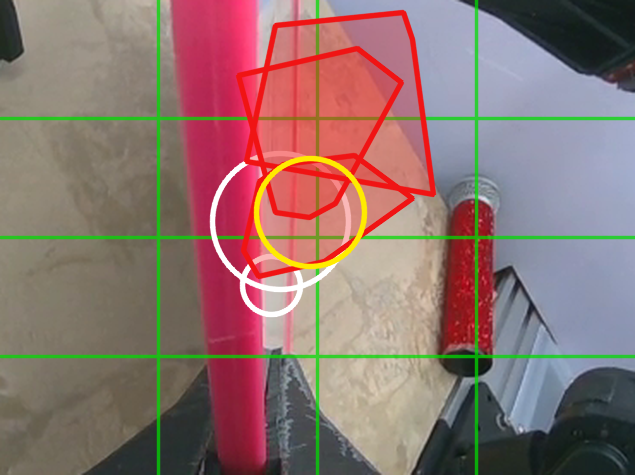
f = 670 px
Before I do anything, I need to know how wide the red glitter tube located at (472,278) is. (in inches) 1.7 inches
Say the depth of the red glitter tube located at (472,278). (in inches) 22.6 inches
